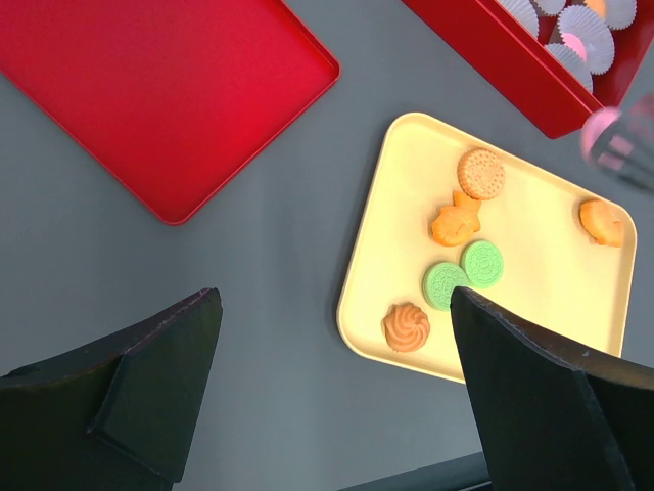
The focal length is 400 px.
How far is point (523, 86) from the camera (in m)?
0.380
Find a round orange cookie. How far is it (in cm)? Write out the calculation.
Position in the image: (480, 166)
Edge pixels: (481, 149), (481, 198)
Apparent span = 198 − 149 = 49 px
Actual span ≈ 4.7 cm
Depth = focal length × actual span / apparent span = 400 × 4.7 / 49 = 38.4 cm
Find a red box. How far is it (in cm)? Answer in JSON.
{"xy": [477, 28], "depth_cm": 35.5}
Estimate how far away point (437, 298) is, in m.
0.351
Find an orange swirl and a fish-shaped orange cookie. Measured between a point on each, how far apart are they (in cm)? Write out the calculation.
Orange swirl: pixel (405, 322), depth ≈ 33.6 cm
Fish-shaped orange cookie: pixel (455, 224), depth ≈ 35.2 cm
Offset in the image plane ≈ 9.6 cm
Depth offset = 35.2 − 33.6 = 1.6 cm
Total distance = √(offset in the image plane² + depth offset²) = √(9.6² + 1.6²) = 9.7 cm
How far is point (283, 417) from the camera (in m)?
0.313
